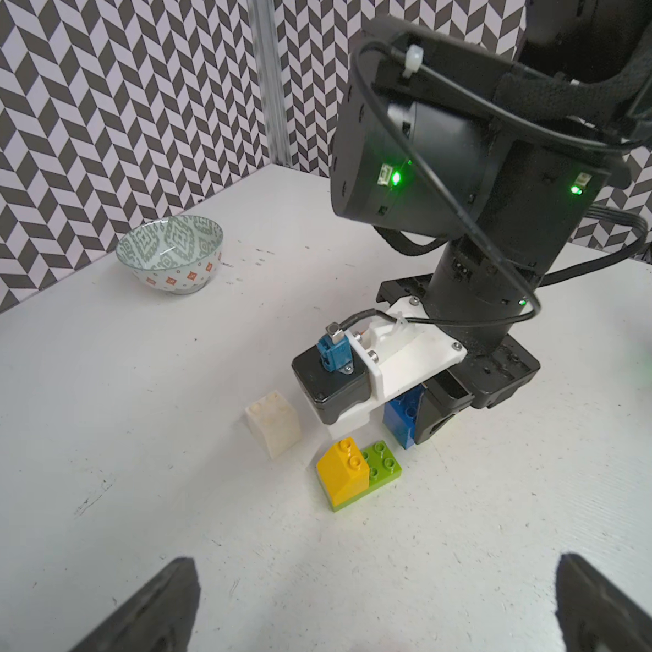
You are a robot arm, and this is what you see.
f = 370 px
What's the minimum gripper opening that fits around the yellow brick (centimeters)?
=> 3.7 centimetres
